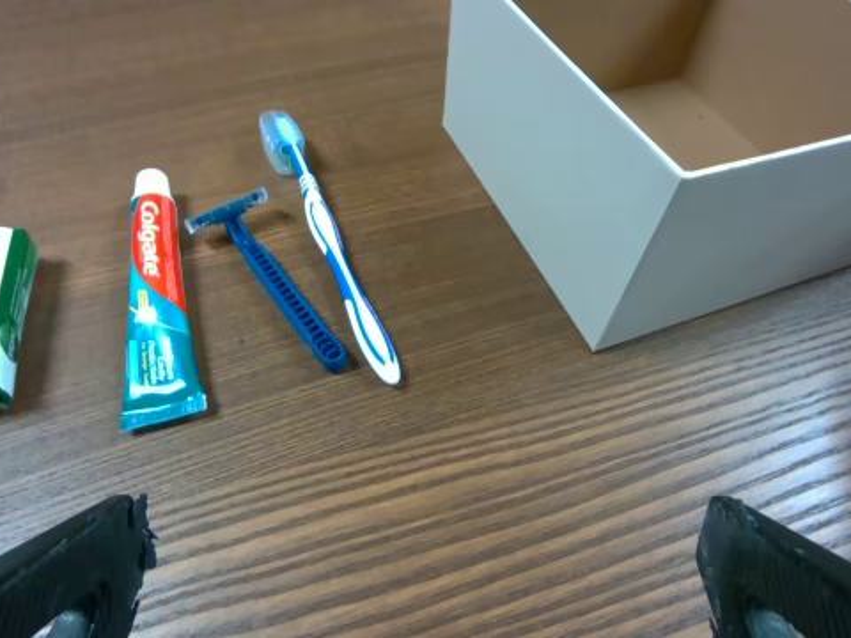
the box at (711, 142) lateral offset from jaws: right by 17.9 cm
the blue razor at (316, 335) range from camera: 25.5 cm
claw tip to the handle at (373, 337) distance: 16.1 cm
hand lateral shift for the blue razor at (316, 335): left by 4.9 cm
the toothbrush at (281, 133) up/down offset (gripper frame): up by 2.5 cm
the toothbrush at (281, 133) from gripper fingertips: 27.1 cm
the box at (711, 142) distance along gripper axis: 30.2 cm
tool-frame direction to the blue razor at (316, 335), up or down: down
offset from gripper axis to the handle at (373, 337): left by 2.4 cm, down by 4.6 cm
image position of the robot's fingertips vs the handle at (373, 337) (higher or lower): lower
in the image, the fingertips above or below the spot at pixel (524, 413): below
